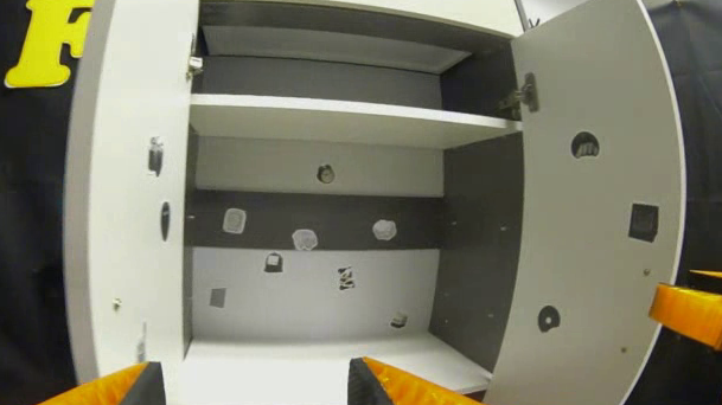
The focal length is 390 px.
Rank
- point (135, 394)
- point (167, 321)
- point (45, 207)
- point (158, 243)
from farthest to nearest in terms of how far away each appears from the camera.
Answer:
1. point (45, 207)
2. point (167, 321)
3. point (158, 243)
4. point (135, 394)

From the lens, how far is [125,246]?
20.2 centimetres

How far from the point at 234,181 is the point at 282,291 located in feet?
0.88

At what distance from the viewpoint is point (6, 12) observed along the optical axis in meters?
0.52

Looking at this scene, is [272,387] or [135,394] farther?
[272,387]

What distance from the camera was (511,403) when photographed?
467 millimetres

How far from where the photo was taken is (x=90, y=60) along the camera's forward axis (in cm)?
14.5

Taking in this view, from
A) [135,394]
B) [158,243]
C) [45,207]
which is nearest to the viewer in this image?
[135,394]

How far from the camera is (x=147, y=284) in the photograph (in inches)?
9.98

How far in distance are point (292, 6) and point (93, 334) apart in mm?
488

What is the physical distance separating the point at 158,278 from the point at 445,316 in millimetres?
628

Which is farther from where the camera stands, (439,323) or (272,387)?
(439,323)

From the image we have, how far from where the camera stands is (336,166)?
0.75m

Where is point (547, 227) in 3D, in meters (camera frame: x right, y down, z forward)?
(0.259, 0.040, 0.476)

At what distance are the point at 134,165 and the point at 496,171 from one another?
1.850 ft

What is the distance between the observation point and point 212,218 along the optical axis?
0.67 meters

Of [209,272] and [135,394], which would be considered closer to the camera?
[135,394]

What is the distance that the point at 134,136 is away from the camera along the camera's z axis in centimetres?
21.2

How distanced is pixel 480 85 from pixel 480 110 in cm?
5.1

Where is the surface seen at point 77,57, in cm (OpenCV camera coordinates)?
(-62.4, -38.9, 62.9)

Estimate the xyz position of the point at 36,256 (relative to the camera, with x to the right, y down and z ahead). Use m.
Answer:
(-0.706, 0.151, 0.607)

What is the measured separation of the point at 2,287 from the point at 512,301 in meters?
1.04

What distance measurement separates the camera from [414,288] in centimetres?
82.0
